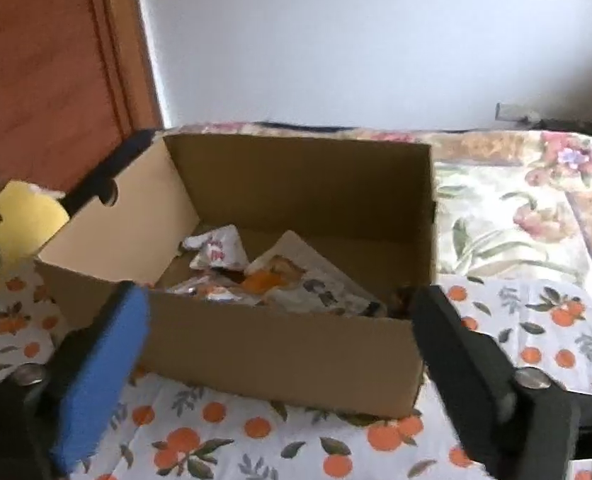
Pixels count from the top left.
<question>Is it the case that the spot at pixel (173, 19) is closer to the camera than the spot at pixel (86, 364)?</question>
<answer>no</answer>
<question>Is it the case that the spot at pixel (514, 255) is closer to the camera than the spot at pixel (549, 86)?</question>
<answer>yes</answer>
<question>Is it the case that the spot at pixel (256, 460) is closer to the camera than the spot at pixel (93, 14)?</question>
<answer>yes</answer>
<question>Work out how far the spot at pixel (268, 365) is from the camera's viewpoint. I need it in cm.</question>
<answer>29.9 cm</answer>
